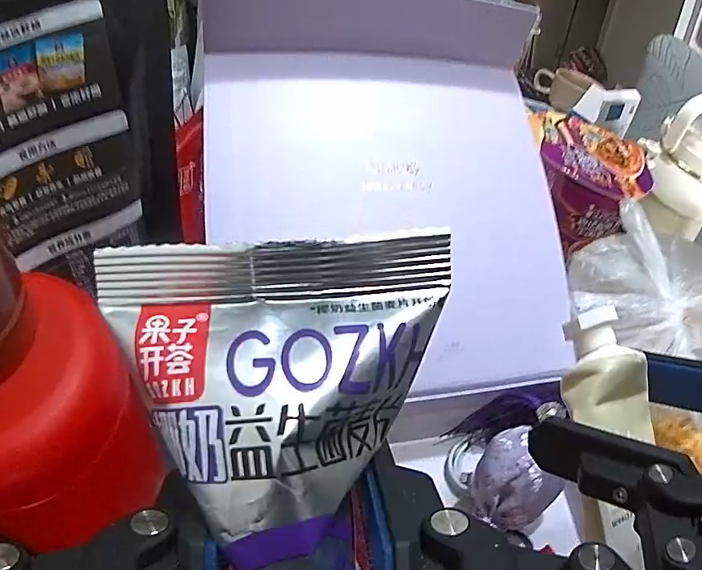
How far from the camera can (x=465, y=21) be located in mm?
293

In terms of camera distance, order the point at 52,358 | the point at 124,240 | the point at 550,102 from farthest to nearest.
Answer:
the point at 550,102
the point at 124,240
the point at 52,358

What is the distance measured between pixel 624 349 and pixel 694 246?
0.241 meters

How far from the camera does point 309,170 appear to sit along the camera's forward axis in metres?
0.278

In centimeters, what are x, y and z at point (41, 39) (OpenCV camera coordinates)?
(-12.3, -10.3, 15.6)

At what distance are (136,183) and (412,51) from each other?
203 mm

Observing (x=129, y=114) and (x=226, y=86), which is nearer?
(x=129, y=114)

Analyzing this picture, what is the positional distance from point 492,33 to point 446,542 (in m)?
0.325

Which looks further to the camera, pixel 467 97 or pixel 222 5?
pixel 467 97

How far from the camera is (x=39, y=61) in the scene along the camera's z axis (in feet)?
0.526

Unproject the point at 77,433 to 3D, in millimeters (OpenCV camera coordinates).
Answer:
(-90, 50, 141)

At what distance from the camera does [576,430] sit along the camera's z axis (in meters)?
0.129

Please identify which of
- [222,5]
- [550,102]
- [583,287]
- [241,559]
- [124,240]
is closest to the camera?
[241,559]

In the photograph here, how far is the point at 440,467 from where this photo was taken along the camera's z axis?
0.293 m

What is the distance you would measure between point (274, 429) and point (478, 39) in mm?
318

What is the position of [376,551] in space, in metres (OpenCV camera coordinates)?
(0.005, 0.045, 0.076)

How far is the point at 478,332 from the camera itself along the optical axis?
0.279 m

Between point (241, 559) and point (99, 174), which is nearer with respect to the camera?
point (241, 559)

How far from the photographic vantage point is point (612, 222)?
15.63 inches

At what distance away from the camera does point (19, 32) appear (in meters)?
0.149

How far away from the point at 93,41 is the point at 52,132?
0.043 metres

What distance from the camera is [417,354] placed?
0.295 ft

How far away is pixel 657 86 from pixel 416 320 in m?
0.847
